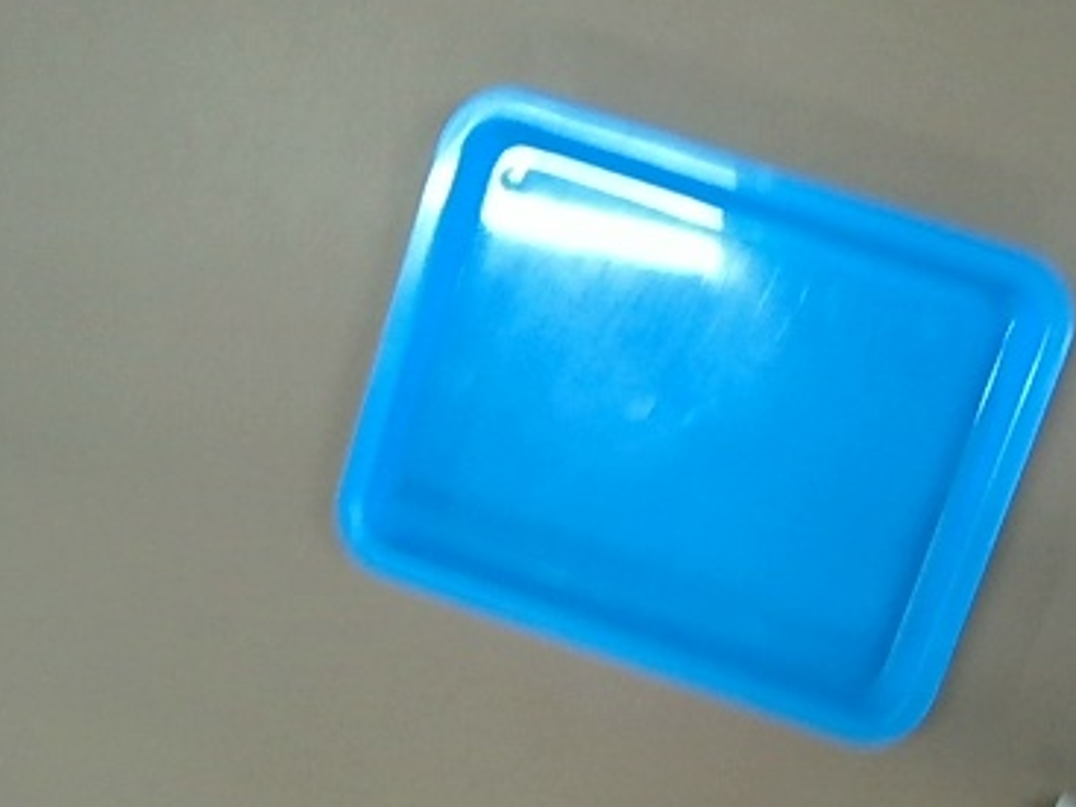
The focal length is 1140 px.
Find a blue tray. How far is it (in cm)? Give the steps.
Pixel: (699, 421)
Opposite edges: (390, 315), (1000, 518)
Size in pixels = sqrt((1000 - 390)^2 + (518 - 315)^2) = 643 px
True size ≈ 33.1 cm
Distance from the camera = focal length * true size / size in pixels = 1140 * 33.1 / 643 = 58.7 cm
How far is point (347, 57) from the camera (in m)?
0.605
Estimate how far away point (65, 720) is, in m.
0.675
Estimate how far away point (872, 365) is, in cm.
59.7
